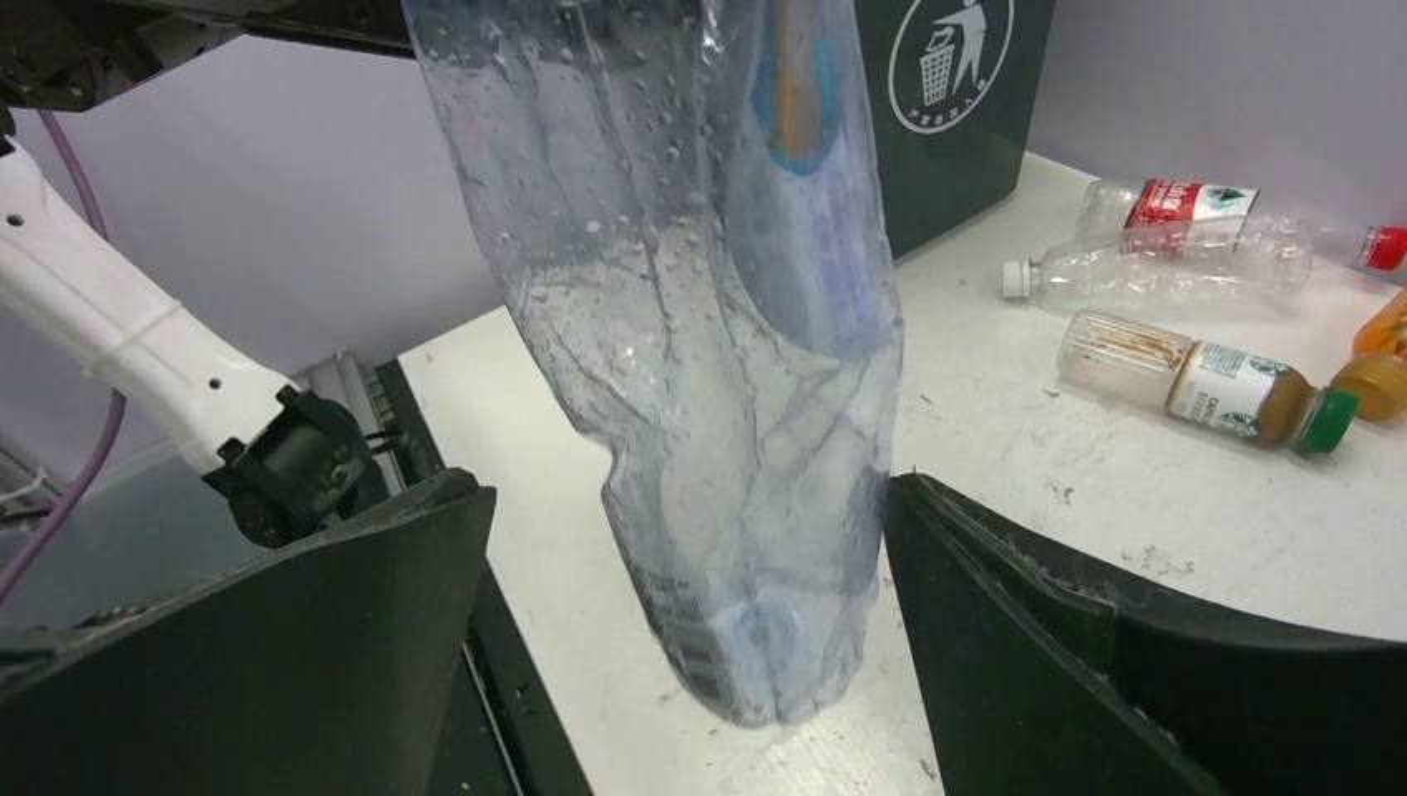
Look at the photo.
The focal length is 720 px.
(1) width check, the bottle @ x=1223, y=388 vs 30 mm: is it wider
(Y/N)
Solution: Y
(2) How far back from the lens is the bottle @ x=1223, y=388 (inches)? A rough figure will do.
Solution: 18 in
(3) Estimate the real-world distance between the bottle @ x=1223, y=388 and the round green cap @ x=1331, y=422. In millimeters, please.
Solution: 58 mm
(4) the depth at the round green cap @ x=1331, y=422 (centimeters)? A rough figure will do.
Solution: 44 cm
